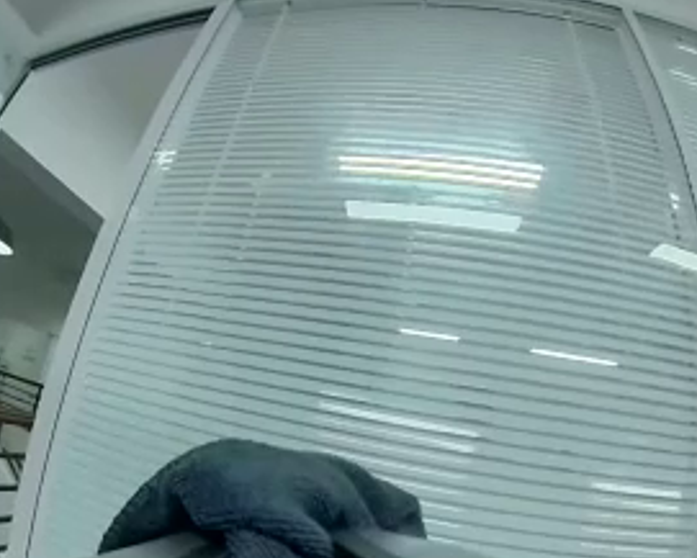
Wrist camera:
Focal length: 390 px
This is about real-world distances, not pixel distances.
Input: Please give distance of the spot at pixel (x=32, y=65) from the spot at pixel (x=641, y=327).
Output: roughly 207.8 cm
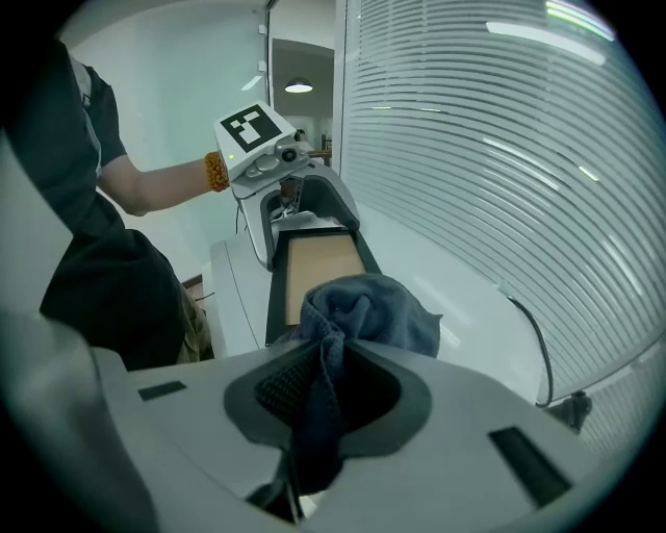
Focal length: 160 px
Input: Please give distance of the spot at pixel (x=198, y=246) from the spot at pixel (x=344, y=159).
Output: roughly 137.9 cm
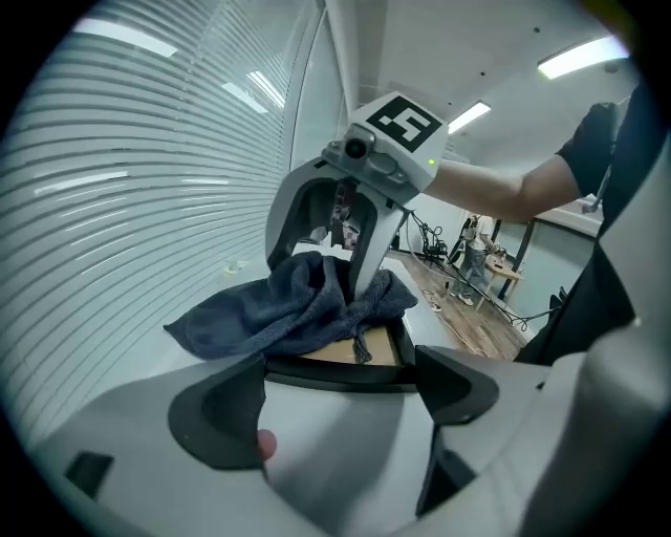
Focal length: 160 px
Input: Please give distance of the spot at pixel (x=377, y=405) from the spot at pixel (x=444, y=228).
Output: roughly 405.7 cm
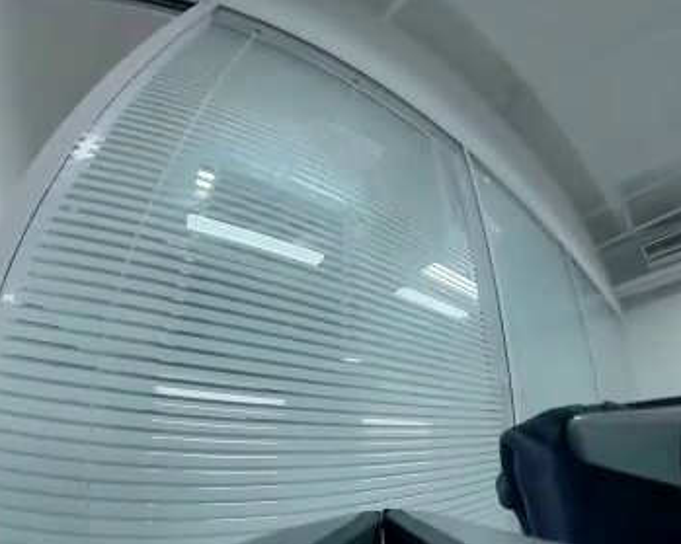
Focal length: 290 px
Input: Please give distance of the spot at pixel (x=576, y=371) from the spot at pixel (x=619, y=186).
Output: roughly 232.9 cm
